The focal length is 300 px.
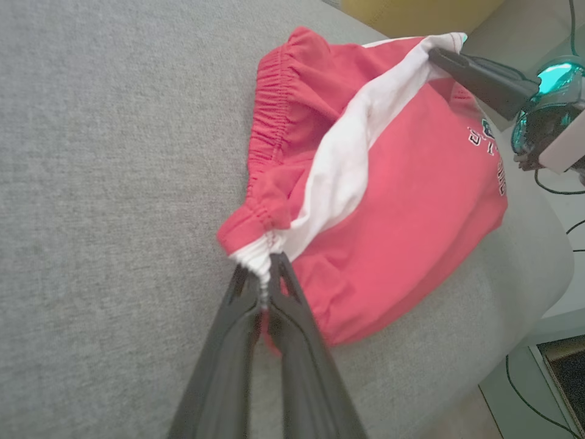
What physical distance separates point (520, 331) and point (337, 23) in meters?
0.389

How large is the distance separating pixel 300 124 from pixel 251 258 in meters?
0.100

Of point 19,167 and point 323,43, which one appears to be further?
point 323,43

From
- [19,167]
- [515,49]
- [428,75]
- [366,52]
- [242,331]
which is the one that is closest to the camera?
[242,331]

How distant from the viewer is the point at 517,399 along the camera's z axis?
71.1 cm

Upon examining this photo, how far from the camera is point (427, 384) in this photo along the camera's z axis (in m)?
0.192

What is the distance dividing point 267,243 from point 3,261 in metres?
0.083

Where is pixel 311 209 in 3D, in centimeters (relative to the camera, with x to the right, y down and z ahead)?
(0.7, -0.4, 11.2)

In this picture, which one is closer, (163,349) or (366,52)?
(163,349)

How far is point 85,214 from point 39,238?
16mm

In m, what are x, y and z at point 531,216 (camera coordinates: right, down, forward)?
(0.356, -0.004, 0.470)

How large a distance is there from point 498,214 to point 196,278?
215 millimetres

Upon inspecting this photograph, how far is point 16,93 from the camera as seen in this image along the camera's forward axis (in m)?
0.103

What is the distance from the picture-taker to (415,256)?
150mm

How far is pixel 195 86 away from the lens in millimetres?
161

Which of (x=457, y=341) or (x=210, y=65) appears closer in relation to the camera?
(x=210, y=65)

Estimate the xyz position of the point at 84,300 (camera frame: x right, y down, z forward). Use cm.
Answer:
(-6.9, 2.7, 9.0)

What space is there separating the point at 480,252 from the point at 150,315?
0.982ft

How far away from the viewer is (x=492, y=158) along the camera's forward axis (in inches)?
8.75

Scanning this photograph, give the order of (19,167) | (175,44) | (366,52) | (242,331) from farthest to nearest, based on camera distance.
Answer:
(366,52) > (175,44) > (19,167) > (242,331)

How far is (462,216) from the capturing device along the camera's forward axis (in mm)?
179

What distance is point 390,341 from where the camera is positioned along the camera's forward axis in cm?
17.7

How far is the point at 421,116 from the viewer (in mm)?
218
